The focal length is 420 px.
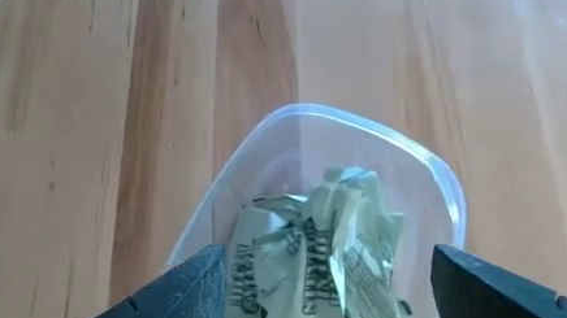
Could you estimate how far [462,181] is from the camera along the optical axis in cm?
21.3

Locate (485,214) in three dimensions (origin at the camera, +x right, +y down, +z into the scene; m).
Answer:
(0.102, 0.028, 0.208)

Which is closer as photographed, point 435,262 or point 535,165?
point 435,262

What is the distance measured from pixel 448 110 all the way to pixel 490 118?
0.079ft

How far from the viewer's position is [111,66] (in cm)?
22.6

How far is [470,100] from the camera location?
0.761 feet

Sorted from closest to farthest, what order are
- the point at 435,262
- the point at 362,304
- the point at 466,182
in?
the point at 435,262 → the point at 362,304 → the point at 466,182

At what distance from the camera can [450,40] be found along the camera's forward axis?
0.807ft

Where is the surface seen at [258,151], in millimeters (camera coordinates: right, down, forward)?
(-13, -4, 213)

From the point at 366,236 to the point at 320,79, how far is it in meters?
0.098

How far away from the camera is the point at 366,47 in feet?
0.790

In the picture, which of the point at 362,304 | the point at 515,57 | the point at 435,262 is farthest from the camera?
the point at 515,57

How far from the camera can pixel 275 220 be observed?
178 millimetres

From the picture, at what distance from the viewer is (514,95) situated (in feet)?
0.771

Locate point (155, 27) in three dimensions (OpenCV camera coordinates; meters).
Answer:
(-0.070, -0.071, 0.237)

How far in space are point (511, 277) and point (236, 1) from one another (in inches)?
8.37

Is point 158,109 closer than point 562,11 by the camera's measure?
Yes

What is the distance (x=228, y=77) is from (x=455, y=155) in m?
0.127

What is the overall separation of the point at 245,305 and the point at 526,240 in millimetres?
143

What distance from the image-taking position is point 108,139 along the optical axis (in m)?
0.211

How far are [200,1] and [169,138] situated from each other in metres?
0.085

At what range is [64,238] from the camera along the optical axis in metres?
0.192
